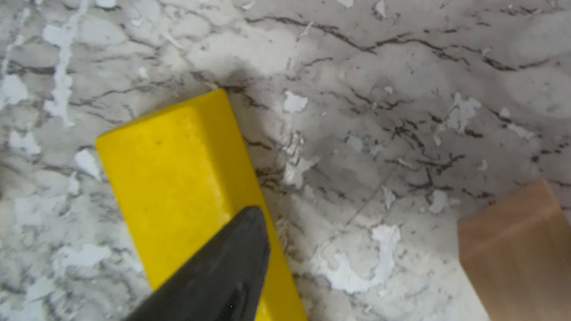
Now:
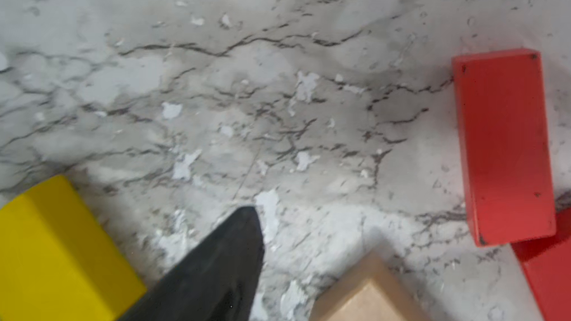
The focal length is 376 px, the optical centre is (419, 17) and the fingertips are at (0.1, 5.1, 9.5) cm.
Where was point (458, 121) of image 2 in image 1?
out of view
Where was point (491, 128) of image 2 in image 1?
out of view
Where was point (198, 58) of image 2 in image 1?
[338, 48]
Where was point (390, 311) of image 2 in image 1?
out of view
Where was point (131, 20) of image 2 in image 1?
out of view
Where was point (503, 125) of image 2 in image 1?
out of view
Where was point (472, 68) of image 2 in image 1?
out of view
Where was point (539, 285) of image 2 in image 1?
out of view
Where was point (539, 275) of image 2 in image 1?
out of view
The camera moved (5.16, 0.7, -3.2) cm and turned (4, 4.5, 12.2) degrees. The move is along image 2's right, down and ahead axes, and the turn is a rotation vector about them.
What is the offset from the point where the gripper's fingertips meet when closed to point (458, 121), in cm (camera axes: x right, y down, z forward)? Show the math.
Same point in image 1: out of view, so can't triangulate
Depth ≈ 13.8 cm
Right of the camera ≈ 1.5 cm
Down from the camera ≈ 3.6 cm
Offset = (right, down, depth) - fingertips = (1.5, 3.6, 13.8) - (0.1, 5.1, 9.5) = (1.4, -1.5, 4.3) cm
Between the fingers? no
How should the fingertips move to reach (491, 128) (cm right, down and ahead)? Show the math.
Same point in image 1: out of view, so can't triangulate
Depth ≈ 12.9 cm
Right of the camera ≈ 2.5 cm
Down from the camera ≈ 3.6 cm
Offset = (right, down, depth) - fingertips = (2.5, 3.6, 12.9) - (0.1, 5.1, 9.5) = (2.4, -1.5, 3.4) cm
Between the fingers? no
